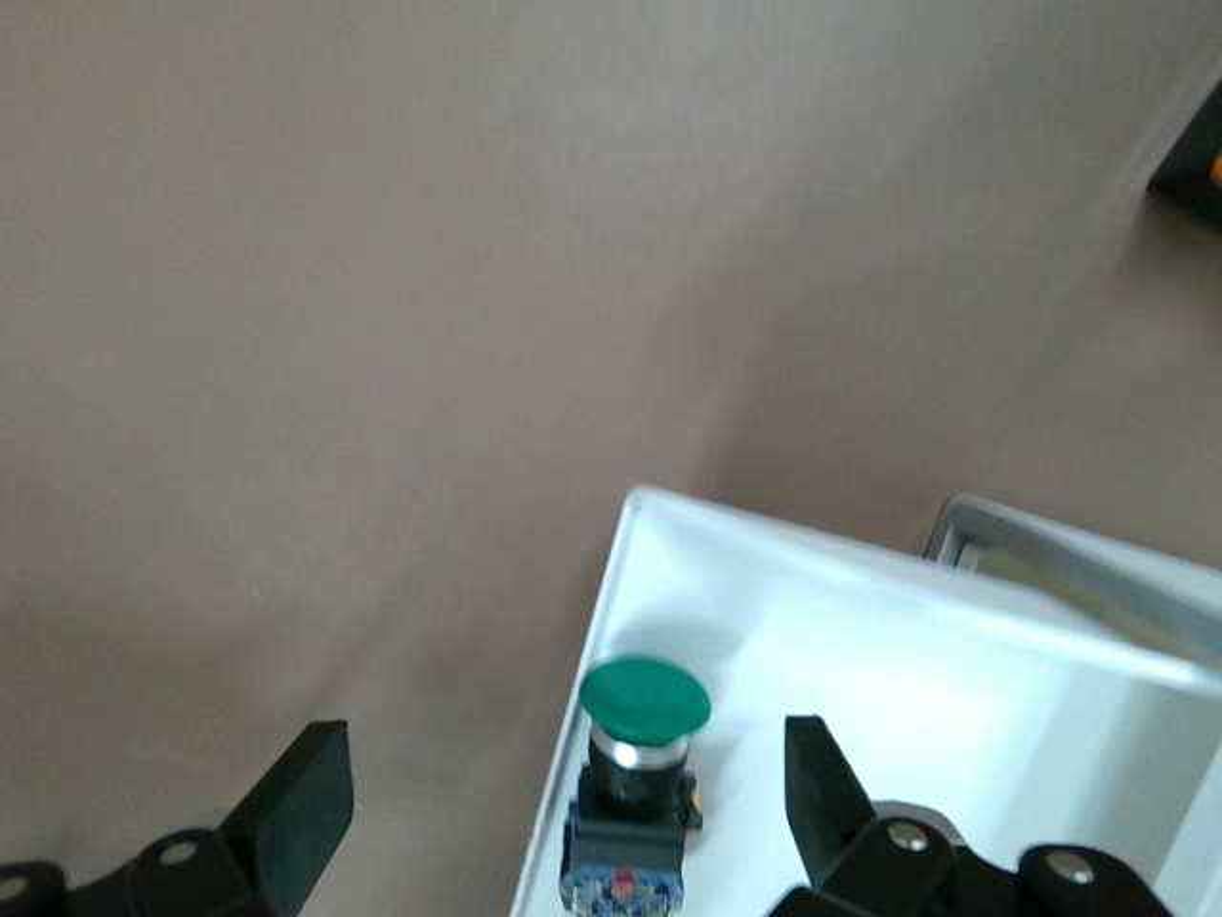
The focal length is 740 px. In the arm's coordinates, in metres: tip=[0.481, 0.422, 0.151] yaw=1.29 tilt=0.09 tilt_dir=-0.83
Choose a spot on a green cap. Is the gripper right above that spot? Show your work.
Green cap: at (642, 698)
Where the gripper would land: (603, 533)
Error right in the image ~ 0.017 m
Error up in the image ~ -0.018 m
Image right, in the arm's axes = (cos(yaw), sin(yaw)) = (cos(1.29), sin(1.29)) = (0.277, 0.961)
Image up, in the arm's axes = (-sin(yaw), cos(yaw)) = (-0.961, 0.277)
Move = error right * image right + error up * image up = 0.017 * (0.277, 0.961) + (-0.018) * (-0.961, 0.277) = (0.022, 0.011) m
Goal = tip + move = (0.481, 0.422) + (0.022, 0.011) = (0.503, 0.433) m
Distance to move = sqrt(0.022**2 + 0.011**2) = 0.025 m
Lined up (within 0.02 m)? 0.025 >= 0.02, so no
